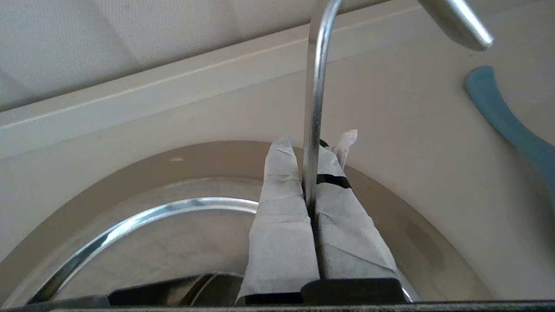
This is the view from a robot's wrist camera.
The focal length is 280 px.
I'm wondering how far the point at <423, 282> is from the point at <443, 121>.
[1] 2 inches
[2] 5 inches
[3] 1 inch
2

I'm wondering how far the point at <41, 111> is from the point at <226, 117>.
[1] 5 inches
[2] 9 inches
1

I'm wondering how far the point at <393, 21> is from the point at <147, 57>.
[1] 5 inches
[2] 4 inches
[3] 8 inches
3

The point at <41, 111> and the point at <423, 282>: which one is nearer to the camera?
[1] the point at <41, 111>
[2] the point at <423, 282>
2

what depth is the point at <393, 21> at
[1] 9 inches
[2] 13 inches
1

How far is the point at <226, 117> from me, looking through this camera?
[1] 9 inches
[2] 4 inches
1

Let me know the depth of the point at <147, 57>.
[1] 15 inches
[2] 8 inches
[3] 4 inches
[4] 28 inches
2

